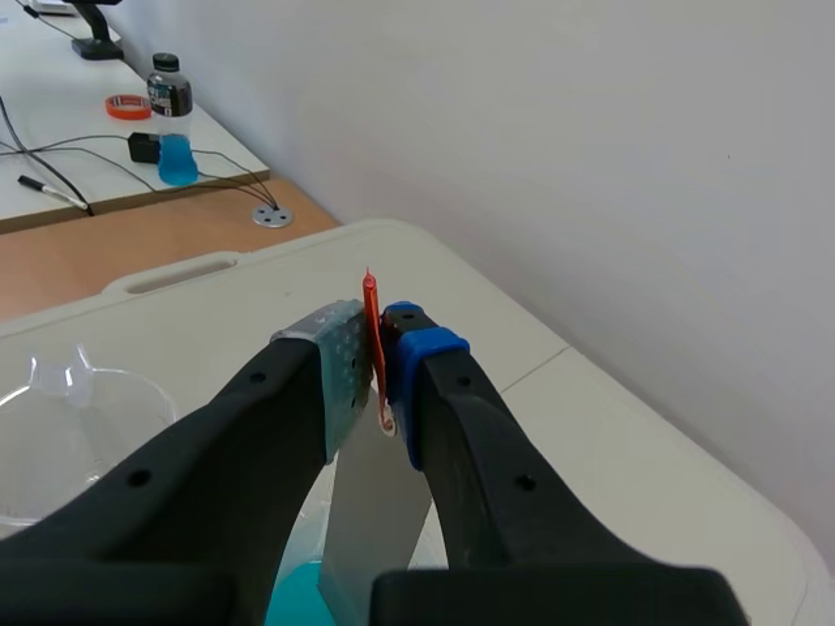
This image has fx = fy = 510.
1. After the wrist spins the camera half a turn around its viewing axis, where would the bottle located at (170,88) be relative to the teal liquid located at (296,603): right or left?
right
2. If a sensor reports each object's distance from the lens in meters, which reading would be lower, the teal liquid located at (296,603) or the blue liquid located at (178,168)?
the teal liquid
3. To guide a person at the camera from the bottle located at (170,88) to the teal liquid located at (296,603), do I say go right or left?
right
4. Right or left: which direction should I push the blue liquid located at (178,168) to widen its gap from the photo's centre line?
left
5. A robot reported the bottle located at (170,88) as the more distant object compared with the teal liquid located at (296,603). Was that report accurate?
yes
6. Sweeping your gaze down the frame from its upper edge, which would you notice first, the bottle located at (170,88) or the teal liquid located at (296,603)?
the bottle
